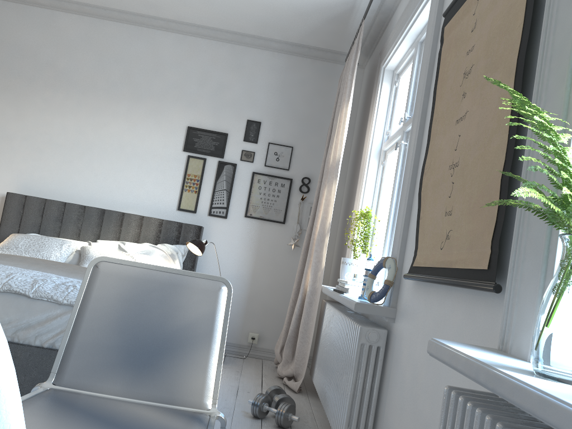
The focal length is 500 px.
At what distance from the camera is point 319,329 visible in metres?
3.43

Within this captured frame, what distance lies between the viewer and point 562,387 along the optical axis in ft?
2.56

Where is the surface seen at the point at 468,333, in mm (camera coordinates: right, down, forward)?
(524, 314, 1420)

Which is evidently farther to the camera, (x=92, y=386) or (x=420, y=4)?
(x=420, y=4)

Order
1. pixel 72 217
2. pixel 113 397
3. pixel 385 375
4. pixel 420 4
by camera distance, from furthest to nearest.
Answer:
1. pixel 72 217
2. pixel 420 4
3. pixel 385 375
4. pixel 113 397

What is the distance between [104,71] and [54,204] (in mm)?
1280

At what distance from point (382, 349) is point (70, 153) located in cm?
344

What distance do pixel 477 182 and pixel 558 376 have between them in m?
0.73

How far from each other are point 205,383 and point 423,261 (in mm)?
930

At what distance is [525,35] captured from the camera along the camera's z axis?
4.29ft

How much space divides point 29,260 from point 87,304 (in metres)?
1.93

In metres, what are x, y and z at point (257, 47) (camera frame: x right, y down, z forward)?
(-0.26, -1.61, 4.53)

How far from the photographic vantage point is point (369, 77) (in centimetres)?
418

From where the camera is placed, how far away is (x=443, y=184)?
1733mm

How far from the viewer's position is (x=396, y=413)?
1936 mm

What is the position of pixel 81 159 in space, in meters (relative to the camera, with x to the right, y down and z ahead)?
(-1.82, -0.57, 4.41)

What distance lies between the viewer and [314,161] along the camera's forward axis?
4504 millimetres

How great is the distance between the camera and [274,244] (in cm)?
443

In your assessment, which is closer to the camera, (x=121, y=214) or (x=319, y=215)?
(x=319, y=215)

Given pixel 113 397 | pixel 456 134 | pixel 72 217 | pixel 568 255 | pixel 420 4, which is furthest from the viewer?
pixel 72 217

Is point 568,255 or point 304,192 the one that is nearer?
point 568,255

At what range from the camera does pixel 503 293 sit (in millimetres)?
1264

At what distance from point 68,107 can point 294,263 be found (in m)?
2.46
